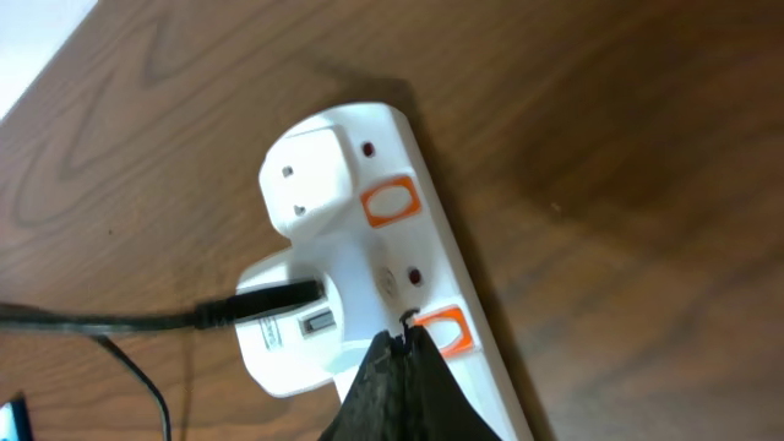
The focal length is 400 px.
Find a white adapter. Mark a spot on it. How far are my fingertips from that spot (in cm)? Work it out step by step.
Where the fingertips would meet: pixel (387, 364), depth ≈ 9.5 cm
White adapter: pixel (355, 210), depth ≈ 16.2 cm
Ahead = object depth − fingertip depth = 16.2 − 9.5 = 6.7 cm
Right of the fingertips ≈ -1.3 cm
Down from the fingertips ≈ -3.8 cm
Distance = √(ahead² + right² + down²) = √(6.7² + (-1.3)² + (-3.8)²) = 7.8 cm
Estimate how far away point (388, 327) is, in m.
0.128
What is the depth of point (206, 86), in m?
0.251
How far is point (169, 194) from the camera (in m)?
0.267
